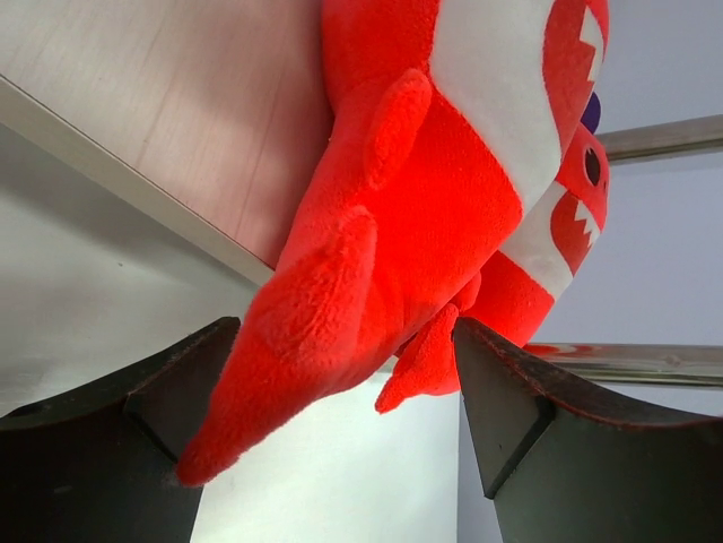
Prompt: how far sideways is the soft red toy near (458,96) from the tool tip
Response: right by 3.4 cm

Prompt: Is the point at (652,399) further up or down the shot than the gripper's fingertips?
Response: down

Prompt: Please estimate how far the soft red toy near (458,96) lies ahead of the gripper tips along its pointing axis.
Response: about 4.5 cm

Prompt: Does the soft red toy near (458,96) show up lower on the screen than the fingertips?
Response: no

